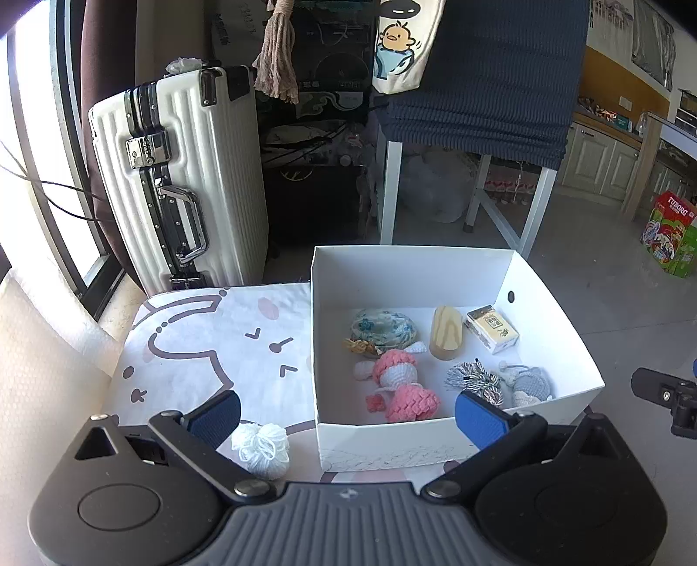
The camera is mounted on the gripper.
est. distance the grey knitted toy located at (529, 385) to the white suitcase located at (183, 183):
20.5 inches
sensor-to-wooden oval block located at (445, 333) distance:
17.1 inches
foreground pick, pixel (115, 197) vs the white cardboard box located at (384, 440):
The white cardboard box located at (384, 440)
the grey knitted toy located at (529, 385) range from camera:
13.5 inches
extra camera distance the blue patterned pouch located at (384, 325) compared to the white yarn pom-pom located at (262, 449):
5.8 inches
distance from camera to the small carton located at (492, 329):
16.6 inches
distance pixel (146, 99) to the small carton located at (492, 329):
22.1 inches
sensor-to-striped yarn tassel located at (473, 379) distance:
14.4 inches
